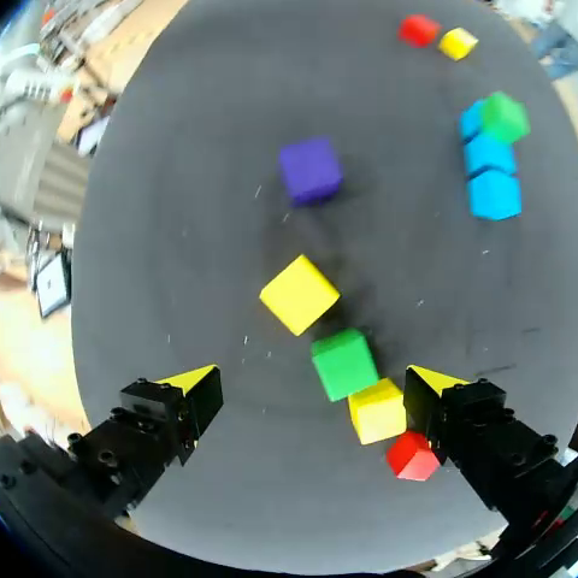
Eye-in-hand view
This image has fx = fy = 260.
Q: what depth is the purple cube near (312, 177) at
Roughly is fine. Write numbers in words.
A: Five inches
Q: Could you estimate how far the yellow cube near (299, 294) is from the camera? Roughly is fine. Write numbers in words.
A: Five inches
Q: I'd like the distance from the camera to the green cube near (342, 358). Roughly is fine. Write numbers in words.
A: Five inches
Q: Does the width of the yellow cube near (299, 294) exceed 2.1 inches?
A: No
